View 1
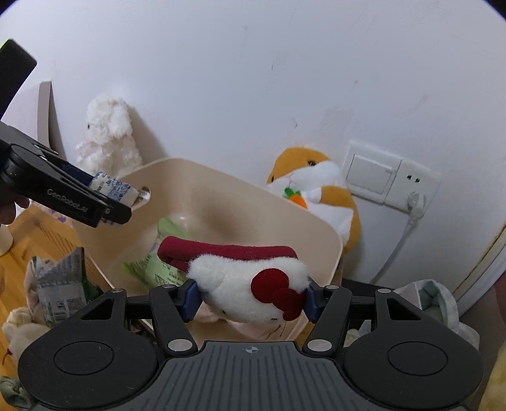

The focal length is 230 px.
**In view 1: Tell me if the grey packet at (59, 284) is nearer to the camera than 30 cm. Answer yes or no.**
Yes.

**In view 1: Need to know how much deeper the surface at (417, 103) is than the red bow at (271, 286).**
Around 13.5 cm, I think.

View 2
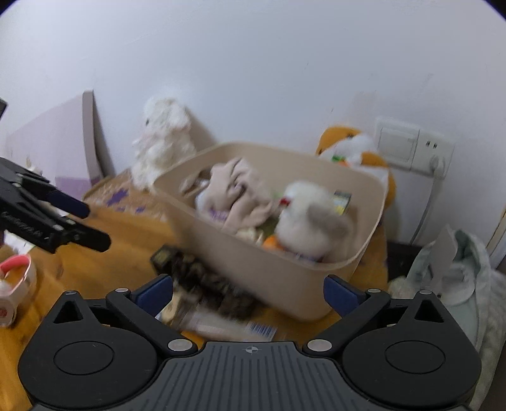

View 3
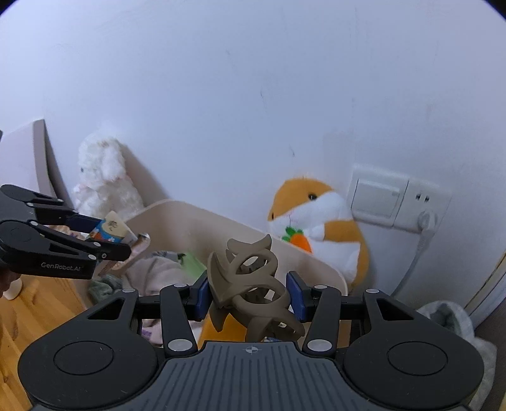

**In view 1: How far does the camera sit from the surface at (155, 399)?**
I'd say 3.6 cm.

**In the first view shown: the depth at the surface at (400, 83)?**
Its depth is about 24.0 cm.

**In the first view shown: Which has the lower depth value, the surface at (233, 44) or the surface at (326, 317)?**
The surface at (326, 317) is nearer the lens.

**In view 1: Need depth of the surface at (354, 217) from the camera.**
I'd estimate 29.8 cm.

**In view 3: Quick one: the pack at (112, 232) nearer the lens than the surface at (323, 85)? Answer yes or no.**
Yes.

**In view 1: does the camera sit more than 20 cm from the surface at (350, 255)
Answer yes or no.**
Yes.

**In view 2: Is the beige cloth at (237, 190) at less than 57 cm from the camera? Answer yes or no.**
Yes.

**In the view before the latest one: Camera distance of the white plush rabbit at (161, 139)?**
Around 44.5 cm.

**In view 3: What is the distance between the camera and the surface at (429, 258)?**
Somewhere near 33.9 cm.

